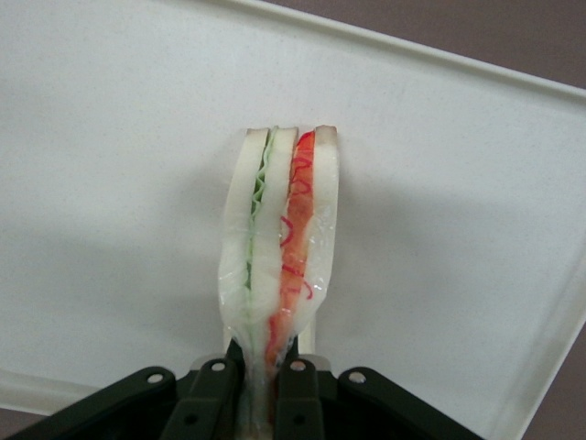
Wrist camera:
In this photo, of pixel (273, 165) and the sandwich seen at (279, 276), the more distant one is pixel (273, 165).
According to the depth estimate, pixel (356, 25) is 17.5 cm from the camera.
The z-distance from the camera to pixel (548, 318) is 22.1 cm.
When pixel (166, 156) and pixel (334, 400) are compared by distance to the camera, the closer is pixel (334, 400).
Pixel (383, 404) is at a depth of 9.7 cm.
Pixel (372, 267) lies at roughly 21.1 cm from the camera.
